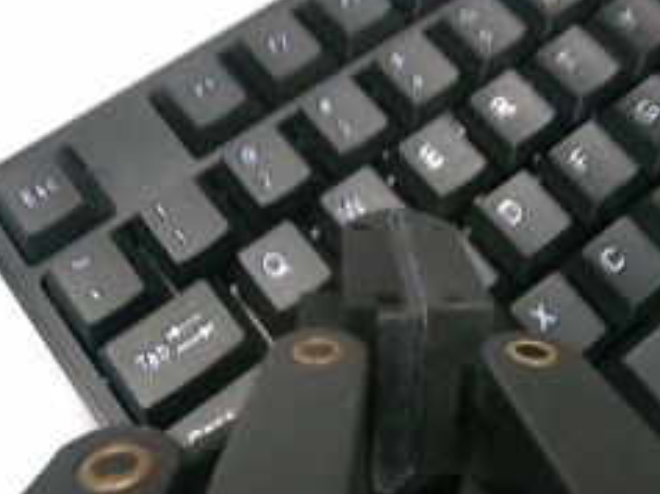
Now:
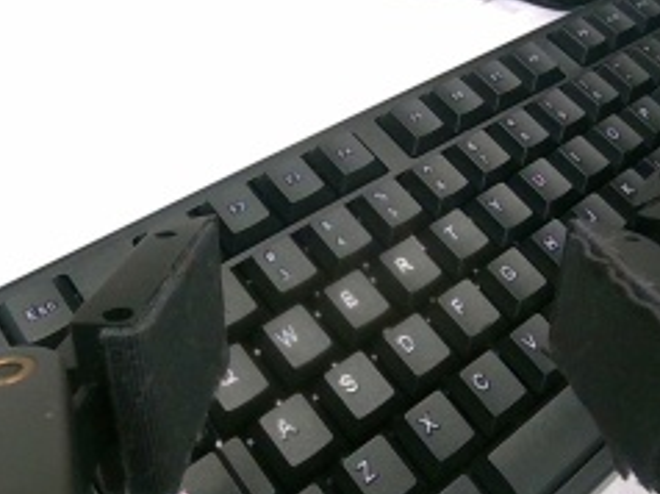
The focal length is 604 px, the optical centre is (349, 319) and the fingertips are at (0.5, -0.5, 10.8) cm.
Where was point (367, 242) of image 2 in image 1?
[451, 83]
